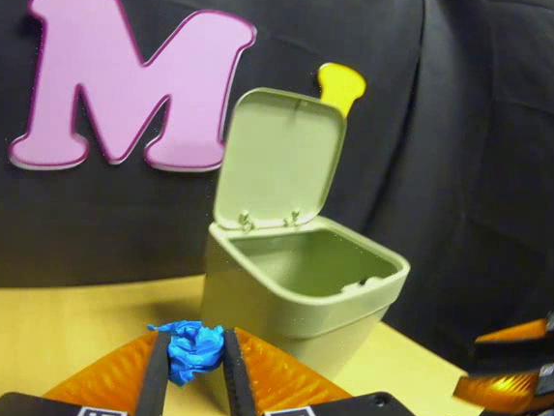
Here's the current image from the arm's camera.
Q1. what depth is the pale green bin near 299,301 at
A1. 23.5cm.

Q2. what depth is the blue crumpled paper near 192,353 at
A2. 12.1cm.

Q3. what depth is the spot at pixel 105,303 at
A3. 50.5cm.

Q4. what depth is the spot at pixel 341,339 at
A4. 30.1cm.

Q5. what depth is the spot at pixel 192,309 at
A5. 57.6cm.

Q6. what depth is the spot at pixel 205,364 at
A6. 11.8cm.

